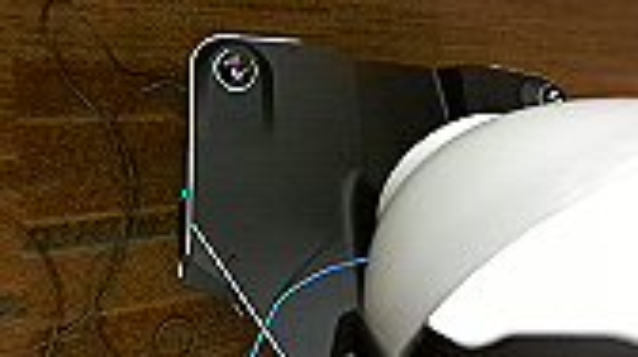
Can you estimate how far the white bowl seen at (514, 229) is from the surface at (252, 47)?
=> 16.3 inches
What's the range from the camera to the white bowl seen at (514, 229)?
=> 5.4 inches
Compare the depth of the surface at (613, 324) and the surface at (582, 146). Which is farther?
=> the surface at (582, 146)
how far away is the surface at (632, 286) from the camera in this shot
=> 5.2 inches
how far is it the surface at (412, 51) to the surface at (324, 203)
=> 17.2 inches
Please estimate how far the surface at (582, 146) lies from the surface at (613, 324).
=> 2.7 inches
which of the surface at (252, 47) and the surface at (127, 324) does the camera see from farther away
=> the surface at (127, 324)
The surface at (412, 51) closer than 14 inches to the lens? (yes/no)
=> no
